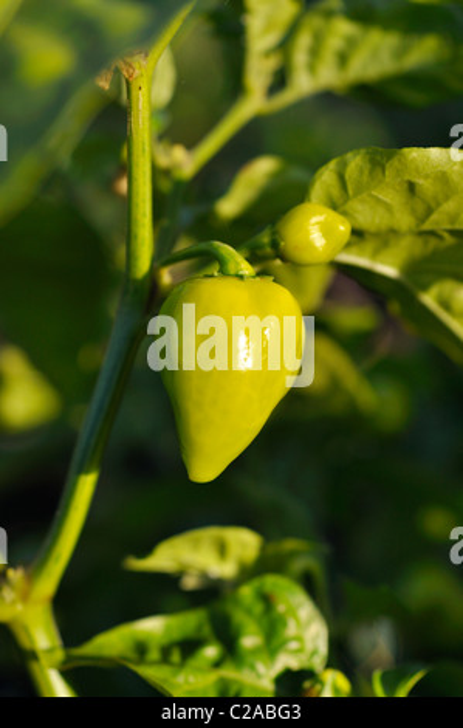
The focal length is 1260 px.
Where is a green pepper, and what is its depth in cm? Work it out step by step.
Location: (237, 372)
Opposite edges: (203, 480), (250, 276)
Apparent size = sqrt((250 - 203)^2 + (480 - 276)^2) = 209 px
True size: about 5.7 cm
Distance = focal length * true size / apparent size = 1260 * 5.7 / 209 = 34.4 cm
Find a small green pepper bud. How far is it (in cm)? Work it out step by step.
Location: (312, 234)
Opposite edges: (277, 240), (350, 226)
Apparent size = sqrt((350 - 277)^2 + (240 - 226)^2) = 74 px
True size: about 2.1 cm
Distance = focal length * true size / apparent size = 1260 * 2.1 / 74 = 35.8 cm
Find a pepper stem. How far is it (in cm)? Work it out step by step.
Location: (216, 253)
Opposite edges: (164, 257), (251, 265)
Apparent size = sqrt((251 - 164)^2 + (265 - 257)^2) = 87 px
True size: about 2.4 cm
Distance = focal length * true size / apparent size = 1260 * 2.4 / 87 = 34.8 cm
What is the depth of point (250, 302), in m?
0.340
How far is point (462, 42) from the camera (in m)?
0.453
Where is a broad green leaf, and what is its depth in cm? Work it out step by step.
Location: (219, 643)
Opposite edges: (64, 665), (324, 628)
Apparent size = sqrt((324 - 64)^2 + (665 - 628)^2) = 263 px
True size: about 8.6 cm
Distance = focal length * true size / apparent size = 1260 * 8.6 / 263 = 41.2 cm
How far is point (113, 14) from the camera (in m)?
0.315
